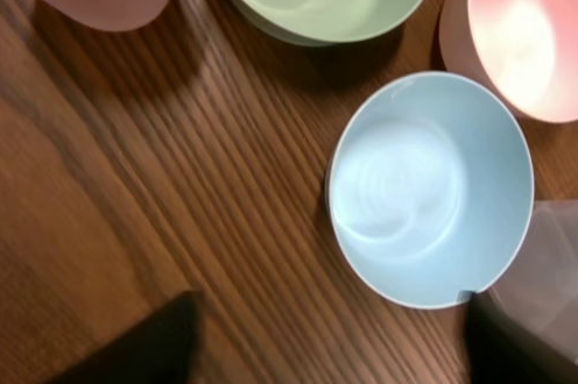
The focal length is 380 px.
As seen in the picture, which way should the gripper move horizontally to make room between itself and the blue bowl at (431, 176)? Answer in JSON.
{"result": "left"}
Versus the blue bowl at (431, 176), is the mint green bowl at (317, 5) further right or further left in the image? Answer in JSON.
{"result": "left"}
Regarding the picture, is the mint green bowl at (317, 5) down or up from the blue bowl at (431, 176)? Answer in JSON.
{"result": "up"}
